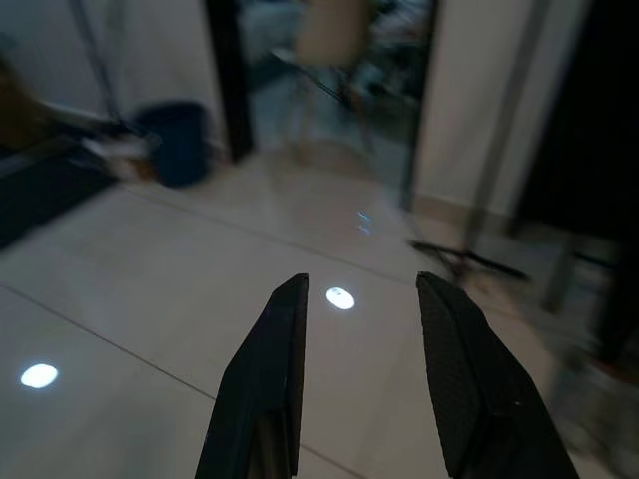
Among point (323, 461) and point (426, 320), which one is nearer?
point (426, 320)

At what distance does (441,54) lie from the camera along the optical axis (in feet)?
3.586

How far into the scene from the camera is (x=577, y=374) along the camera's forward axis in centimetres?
94.0

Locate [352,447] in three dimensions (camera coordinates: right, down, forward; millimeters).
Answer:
(68, 442, 845)

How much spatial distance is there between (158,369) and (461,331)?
101.3cm

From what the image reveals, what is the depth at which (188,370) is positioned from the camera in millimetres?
957

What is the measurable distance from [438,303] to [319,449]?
85.9 cm

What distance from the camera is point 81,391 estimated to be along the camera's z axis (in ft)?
3.035

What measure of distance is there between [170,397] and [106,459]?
15.9cm

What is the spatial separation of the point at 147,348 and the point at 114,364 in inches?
3.10

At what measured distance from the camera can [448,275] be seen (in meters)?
1.203

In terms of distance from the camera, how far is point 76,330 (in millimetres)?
1047

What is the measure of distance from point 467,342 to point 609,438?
41.24 inches

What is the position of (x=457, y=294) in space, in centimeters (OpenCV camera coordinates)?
(3.2, 1.4, 9.5)

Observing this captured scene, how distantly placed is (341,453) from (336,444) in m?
0.019

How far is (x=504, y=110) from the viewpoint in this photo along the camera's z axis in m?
1.103

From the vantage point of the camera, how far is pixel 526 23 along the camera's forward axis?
0.958m

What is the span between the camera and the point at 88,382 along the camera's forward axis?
940mm

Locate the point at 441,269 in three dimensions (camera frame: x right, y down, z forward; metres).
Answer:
(0.365, 0.105, 1.223)
